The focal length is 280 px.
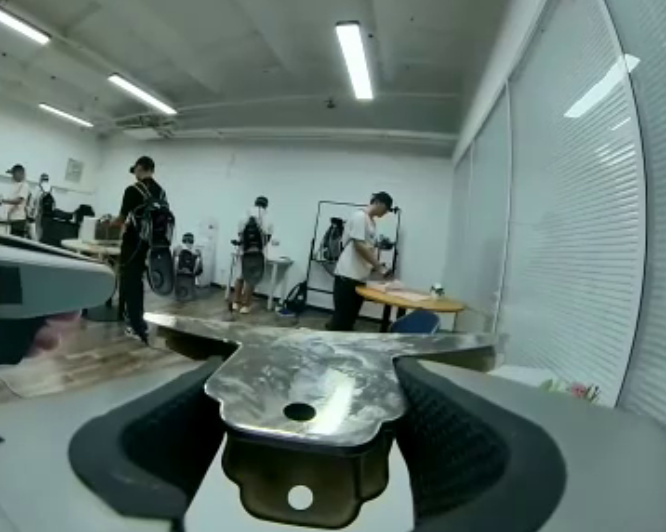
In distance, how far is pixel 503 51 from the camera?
158.2 cm

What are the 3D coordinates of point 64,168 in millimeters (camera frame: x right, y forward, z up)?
(-6077, 4488, 2022)

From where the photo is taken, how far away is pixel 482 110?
2232mm

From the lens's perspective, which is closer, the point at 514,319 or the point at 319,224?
the point at 514,319

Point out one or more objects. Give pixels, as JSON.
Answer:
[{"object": "plate", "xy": [300, 385]}]

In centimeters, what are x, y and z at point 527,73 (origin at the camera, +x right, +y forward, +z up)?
(118.7, 126.5, 108.5)

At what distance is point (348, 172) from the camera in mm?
4202

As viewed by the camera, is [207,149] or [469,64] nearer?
[469,64]

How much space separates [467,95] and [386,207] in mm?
1785

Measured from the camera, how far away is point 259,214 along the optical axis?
366.9 centimetres

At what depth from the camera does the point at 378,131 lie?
3566mm

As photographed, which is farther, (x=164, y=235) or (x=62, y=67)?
(x=62, y=67)

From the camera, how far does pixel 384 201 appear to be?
270.5 centimetres

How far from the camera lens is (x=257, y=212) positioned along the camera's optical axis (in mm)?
3659

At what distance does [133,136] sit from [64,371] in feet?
19.916

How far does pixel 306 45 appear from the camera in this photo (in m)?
3.078

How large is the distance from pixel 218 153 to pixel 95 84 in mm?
2953

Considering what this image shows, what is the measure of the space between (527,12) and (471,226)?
182.5cm
